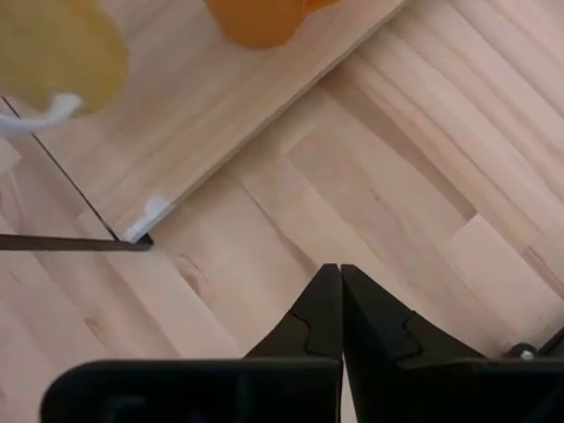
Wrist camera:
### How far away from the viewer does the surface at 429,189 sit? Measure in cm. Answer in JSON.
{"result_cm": 31.9}

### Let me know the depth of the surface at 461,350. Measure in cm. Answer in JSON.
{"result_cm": 5.8}

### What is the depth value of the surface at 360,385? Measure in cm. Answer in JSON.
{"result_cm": 7.9}

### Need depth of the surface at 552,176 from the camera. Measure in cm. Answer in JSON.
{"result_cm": 30.4}

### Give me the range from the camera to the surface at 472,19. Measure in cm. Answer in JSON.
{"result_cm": 33.7}

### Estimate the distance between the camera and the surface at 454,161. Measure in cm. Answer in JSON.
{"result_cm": 32.0}

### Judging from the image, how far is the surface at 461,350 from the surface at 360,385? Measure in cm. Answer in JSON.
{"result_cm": 2.8}

